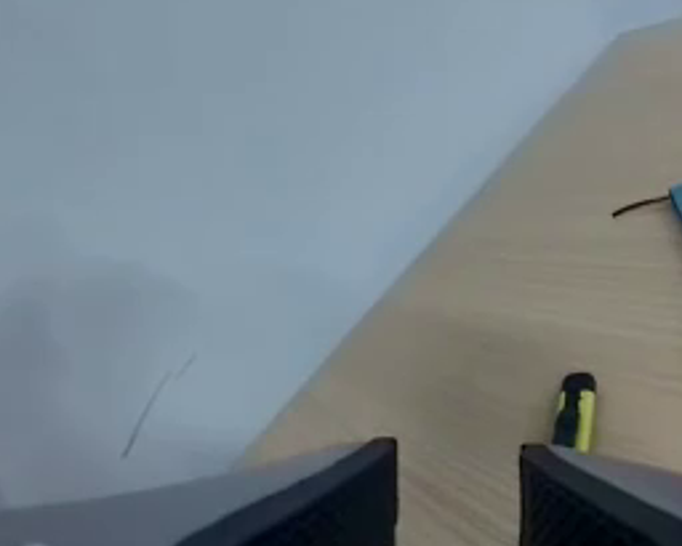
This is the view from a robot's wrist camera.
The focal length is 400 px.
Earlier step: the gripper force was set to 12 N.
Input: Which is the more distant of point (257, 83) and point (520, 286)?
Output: point (257, 83)
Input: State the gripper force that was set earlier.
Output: The gripper force was set to 12 N.
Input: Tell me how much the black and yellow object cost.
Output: I can't tell its price from the photo.
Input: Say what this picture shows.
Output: It shows a gripper's two dark fingers over a light wooden surface with a black and yellow object and part of a blue item on it.
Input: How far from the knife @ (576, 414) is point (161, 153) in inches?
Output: 12.4 inches
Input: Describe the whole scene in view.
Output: A light wood-grain surface meets a plain pale bluish-grey area along a diagonal edge, and the pale area has a thin dark line on it. A black and yellow object lies on the wood near the dark gripper fingers at the bottom. At the right edge, part of a blue object with a thin dark strand sticking out is visible.
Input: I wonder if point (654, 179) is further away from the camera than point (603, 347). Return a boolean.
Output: true
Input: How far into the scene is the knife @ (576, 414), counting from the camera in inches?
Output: 5.6 inches
